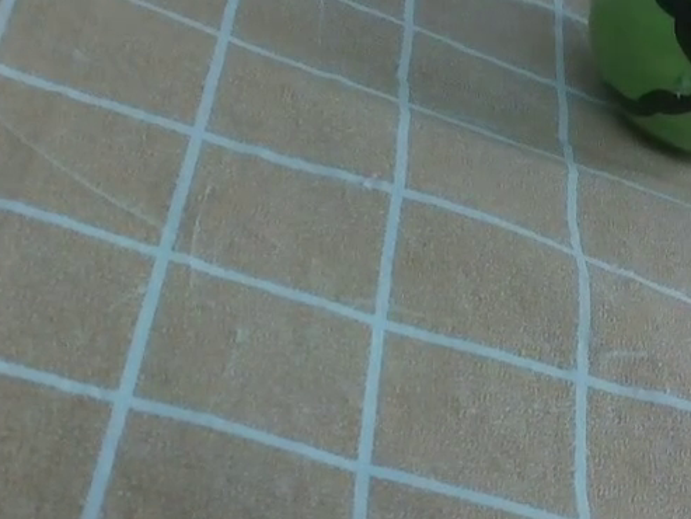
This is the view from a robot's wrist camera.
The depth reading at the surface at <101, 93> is 0.29 metres.
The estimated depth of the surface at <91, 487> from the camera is 0.22 metres.
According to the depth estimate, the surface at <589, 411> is 0.27 metres from the camera.
